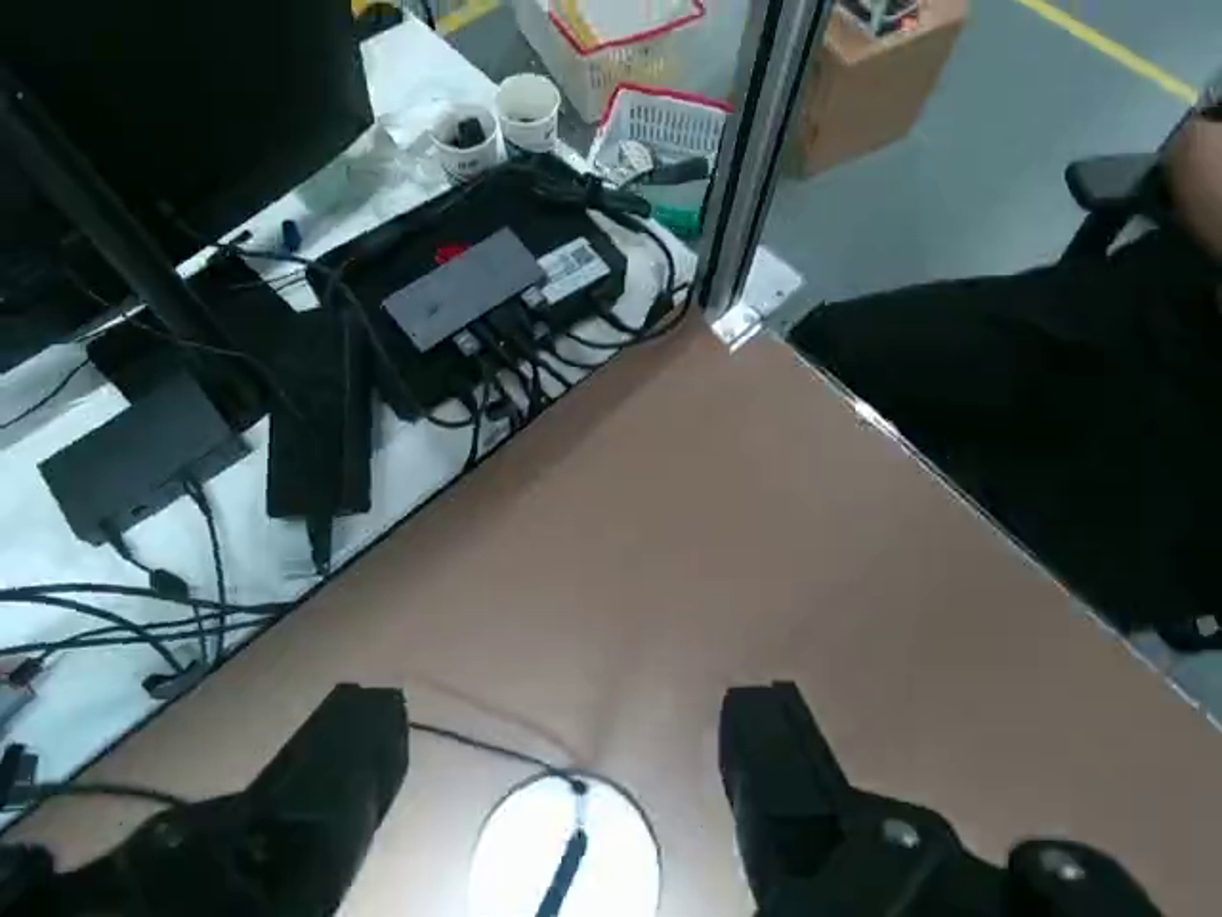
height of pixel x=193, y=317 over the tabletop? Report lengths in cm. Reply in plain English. It's 14.8 centimeters up.
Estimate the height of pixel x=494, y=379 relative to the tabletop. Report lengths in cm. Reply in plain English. Its height is 2.7 centimeters.
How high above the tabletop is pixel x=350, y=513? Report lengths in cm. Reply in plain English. It's 1.6 centimeters up.
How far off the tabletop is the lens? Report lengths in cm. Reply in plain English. It's 62.0 centimeters up.
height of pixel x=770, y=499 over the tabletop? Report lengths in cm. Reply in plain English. It's 0.0 centimeters up.
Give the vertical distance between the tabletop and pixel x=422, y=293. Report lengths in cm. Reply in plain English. It's 7.3 centimeters up.
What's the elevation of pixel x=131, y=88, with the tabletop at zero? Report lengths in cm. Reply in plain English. Its height is 28.3 centimeters.
